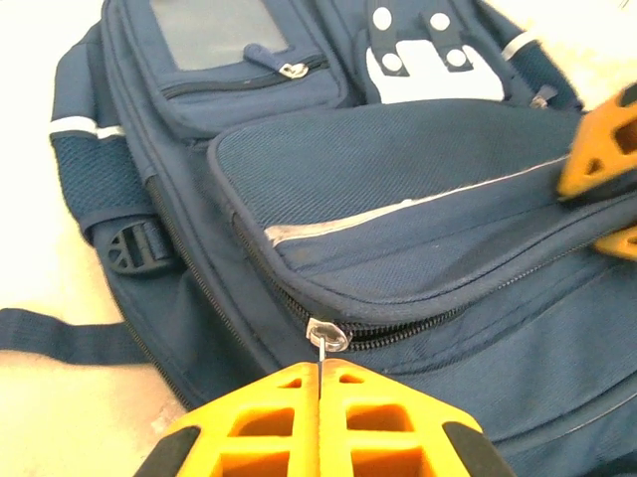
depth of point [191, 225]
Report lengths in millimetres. The camera is 190 mm from point [191, 225].
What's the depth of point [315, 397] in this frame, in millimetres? Depth: 73 mm.
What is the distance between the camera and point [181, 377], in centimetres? 19.6 cm or so.
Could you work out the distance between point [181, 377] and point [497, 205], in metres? Around 0.168 m, point to point.
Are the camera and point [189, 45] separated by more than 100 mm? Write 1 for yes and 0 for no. 1
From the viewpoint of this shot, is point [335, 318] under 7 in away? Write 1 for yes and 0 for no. 1
